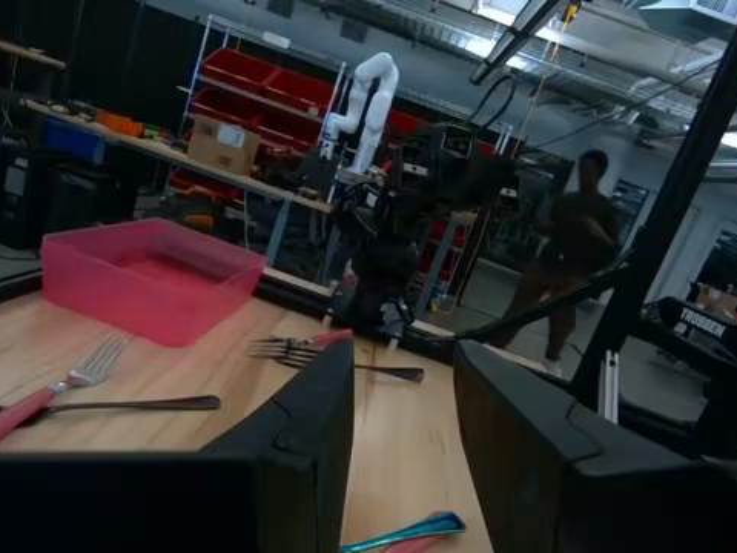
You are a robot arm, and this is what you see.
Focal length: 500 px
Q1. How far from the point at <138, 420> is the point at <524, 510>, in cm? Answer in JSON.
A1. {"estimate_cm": 39.7}

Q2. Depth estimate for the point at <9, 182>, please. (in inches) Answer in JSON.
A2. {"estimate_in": 103.0}

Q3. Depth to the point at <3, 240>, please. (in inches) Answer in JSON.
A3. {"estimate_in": 105.3}

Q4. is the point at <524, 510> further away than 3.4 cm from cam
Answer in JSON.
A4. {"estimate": true}

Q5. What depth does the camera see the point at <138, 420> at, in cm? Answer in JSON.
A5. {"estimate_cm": 40.0}

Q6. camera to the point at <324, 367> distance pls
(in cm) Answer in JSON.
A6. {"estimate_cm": 8.8}

